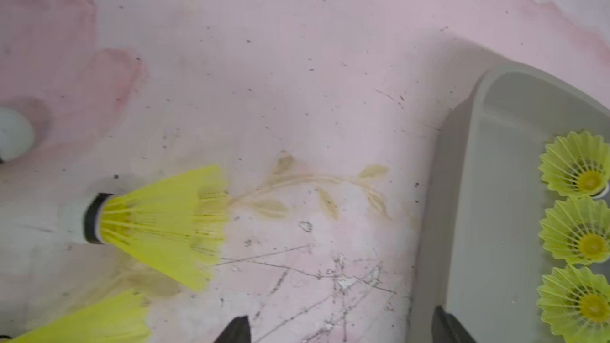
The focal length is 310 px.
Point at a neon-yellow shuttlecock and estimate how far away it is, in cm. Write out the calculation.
Pixel: (575, 168)
Edges: (577, 133), (578, 195)
Size in the image = √((578 − 577)² + (195 − 133)²) = 62 px
Real size ≈ 5.9 cm
Distance = focal length × real size / size in the image = 310 × 5.9 / 62 = 29.5 cm
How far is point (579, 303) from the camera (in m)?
0.29
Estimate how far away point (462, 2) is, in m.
0.33
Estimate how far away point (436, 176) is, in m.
0.26
